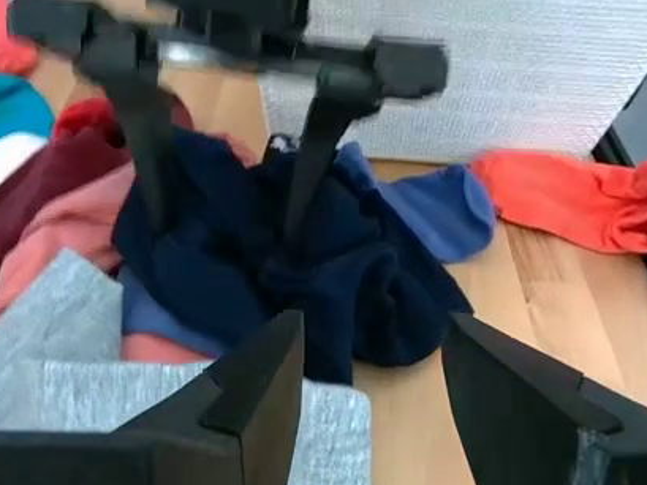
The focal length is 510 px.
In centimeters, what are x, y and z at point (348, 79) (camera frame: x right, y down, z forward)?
(1.0, -6.7, 21.1)

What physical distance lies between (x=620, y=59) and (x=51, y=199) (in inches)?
14.56

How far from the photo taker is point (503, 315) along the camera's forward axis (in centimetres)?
33.5

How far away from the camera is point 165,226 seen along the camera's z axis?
23.9 cm

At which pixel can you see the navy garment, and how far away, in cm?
[326, 275], 24.4 cm

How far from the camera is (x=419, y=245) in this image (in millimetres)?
307

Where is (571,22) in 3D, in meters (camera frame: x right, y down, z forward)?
(0.156, -0.138, 0.324)

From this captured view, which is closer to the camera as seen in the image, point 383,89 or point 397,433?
point 383,89

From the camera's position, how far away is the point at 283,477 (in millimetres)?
86

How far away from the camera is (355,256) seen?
0.258 metres

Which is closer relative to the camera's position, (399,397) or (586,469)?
(586,469)

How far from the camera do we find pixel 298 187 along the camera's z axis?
235 mm

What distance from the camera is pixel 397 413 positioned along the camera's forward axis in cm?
28.7

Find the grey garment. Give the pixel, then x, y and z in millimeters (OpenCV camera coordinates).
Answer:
(71,353), at (-103, 45, 206)

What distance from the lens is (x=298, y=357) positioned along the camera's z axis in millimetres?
93

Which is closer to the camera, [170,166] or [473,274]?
[170,166]

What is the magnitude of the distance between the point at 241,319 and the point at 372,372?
0.108 metres

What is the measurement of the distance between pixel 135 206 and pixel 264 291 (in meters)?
0.074

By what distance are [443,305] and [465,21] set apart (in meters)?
0.180
